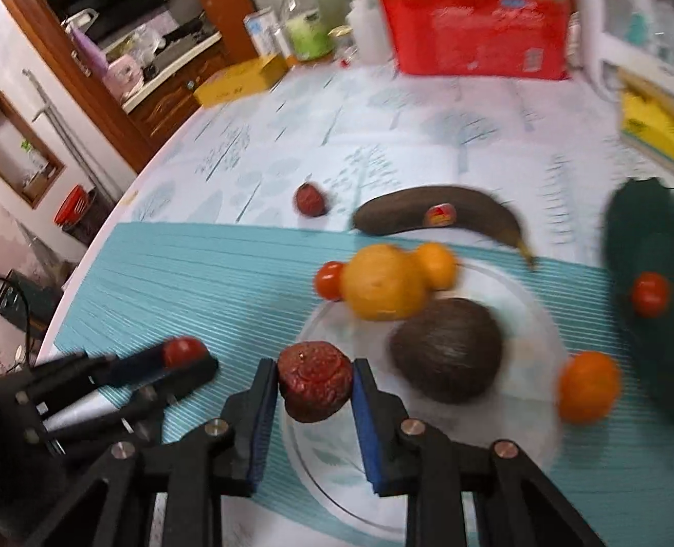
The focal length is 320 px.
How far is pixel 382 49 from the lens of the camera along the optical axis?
1.468ft

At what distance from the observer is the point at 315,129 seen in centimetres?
38.2

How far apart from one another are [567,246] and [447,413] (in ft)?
0.545

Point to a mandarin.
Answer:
[589, 384]

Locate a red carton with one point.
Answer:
(476, 35)

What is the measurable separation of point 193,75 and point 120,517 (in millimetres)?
1786

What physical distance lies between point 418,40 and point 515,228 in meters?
0.320

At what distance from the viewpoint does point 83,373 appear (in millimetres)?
114

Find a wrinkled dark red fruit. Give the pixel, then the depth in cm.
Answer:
(314, 379), 10.4 cm

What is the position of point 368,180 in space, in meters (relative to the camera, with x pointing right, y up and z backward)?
(0.032, 0.093, -0.301)

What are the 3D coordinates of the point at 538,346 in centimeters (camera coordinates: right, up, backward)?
(13.7, -4.8, -17.7)

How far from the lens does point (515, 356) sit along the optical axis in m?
0.180

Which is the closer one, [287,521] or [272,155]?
[287,521]

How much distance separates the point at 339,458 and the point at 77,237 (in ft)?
4.772

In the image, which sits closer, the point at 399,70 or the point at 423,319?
the point at 423,319

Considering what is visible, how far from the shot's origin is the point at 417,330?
163mm

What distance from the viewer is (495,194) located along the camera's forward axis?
0.828 ft

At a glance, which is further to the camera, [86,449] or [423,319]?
[423,319]

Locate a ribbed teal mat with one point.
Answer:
[209, 282]

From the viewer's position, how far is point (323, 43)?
1.577 feet

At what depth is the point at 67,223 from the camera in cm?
95.3
